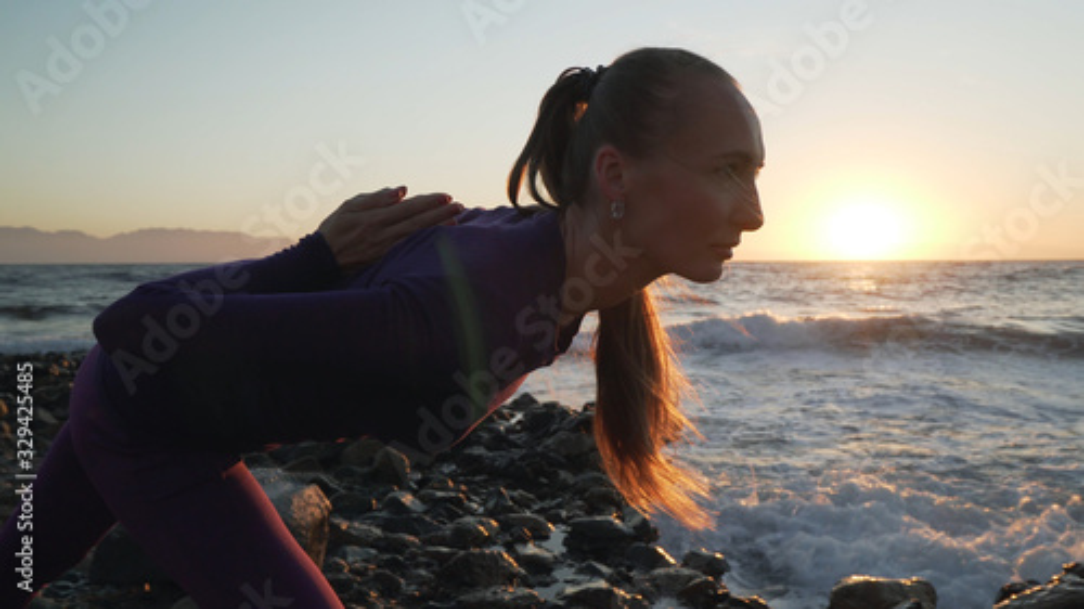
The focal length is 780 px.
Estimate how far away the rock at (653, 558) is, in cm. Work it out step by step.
Endpoints: (624, 556), (676, 562)
True size ≈ 30.7 cm
Size in pixels = sqrt((676 - 624)^2 + (562 - 556)^2) = 52 px
Distance from the camera = focal length * true size / size in pixels = 780 * 30.7 / 52 = 460.5 cm
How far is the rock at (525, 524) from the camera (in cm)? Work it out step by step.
Endpoints: (498, 517), (551, 533)
True size ≈ 36.3 cm
Size in pixels = sqrt((551 - 498)^2 + (533 - 517)^2) = 55 px
Distance from the camera = focal length * true size / size in pixels = 780 * 36.3 / 55 = 514.8 cm
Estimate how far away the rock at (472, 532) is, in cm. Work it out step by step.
Endpoints: (445, 532), (498, 532)
True size ≈ 31.9 cm
Size in pixels = 498 - 445 = 53 px
Distance from the camera = focal length * true size / size in pixels = 780 * 31.9 / 53 = 469.5 cm
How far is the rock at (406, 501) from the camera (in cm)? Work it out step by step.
Endpoints: (380, 506), (426, 506)
True size ≈ 30.7 cm
Size in pixels = 426 - 380 = 46 px
Distance from the camera = focal length * true size / size in pixels = 780 * 30.7 / 46 = 520.6 cm
